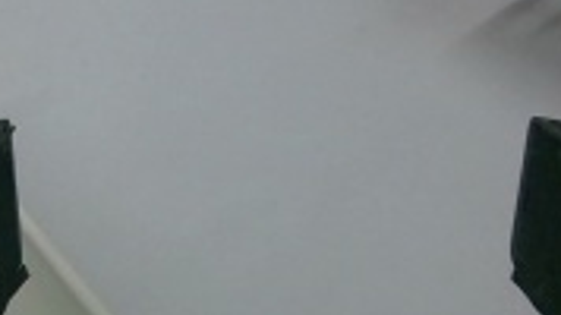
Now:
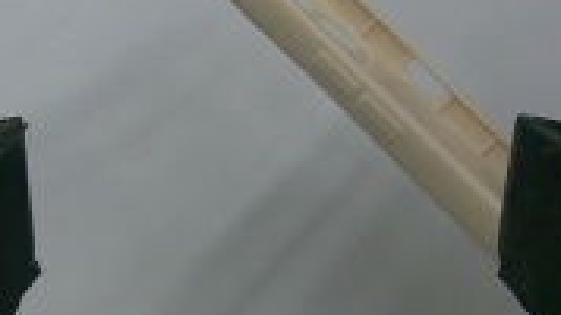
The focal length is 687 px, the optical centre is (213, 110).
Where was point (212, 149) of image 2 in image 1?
[417, 30]
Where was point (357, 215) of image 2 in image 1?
[545, 76]
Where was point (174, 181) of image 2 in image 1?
[388, 47]
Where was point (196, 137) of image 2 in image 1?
[404, 22]
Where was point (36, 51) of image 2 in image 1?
out of view
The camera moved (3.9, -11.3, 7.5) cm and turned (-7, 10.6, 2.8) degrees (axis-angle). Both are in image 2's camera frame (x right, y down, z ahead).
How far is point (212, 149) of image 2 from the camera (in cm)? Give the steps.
Match in image 1: (417, 30)
Lens distortion: small
With the camera's turn undone = (417, 30) rotated by (7, -10.6, -2.8) degrees = (281, -59)
Disparity in y = -59 − 149 = -208 px
Pixels from centre = -59 − 110 = -169 px
Depth = (focal length × move down − pixels from centre × move ahead) / disparity = (687 × (-11.3) − (-169) × 7.5) / (-208) = (-7763.1 − (-1267.5)) / (-208) = -6495.6 / (-208) = 31.2 cm
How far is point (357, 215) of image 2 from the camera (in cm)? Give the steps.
Match in image 1: (545, 76)
Lens distortion: small
With the camera's turn undone = (545, 76) rotated by (7, -10.6, -2.8) degrees = (399, -17)
Disparity in y = -17 − 215 = -232 px
Pixels from centre = -17 − 110 = -127 px
Depth = (focal length × move down − pixels from centre × move ahead) / disparity = (687 × (-11.3) − (-127) × 7.5) / (-232) = (-7763.1 − (-952.5)) / (-232) = -6810.6 / (-232) = 29.4 cm
